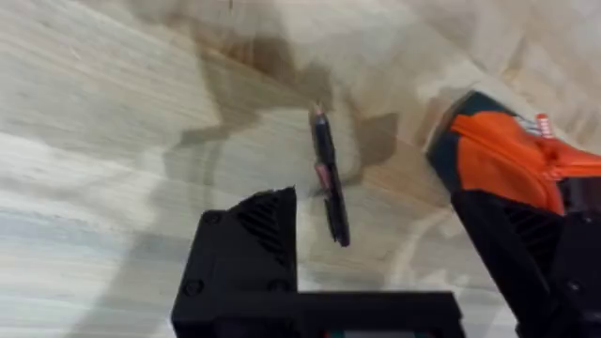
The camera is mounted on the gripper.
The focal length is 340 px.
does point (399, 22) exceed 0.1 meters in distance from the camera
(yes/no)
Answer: Yes
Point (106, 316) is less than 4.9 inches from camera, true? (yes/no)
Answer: No
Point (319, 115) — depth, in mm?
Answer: 261 millimeters
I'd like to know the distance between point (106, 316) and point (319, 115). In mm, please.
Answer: 223 millimeters
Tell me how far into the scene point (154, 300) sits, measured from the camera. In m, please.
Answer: 0.271 meters
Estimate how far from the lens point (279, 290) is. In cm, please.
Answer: 10.3 centimeters
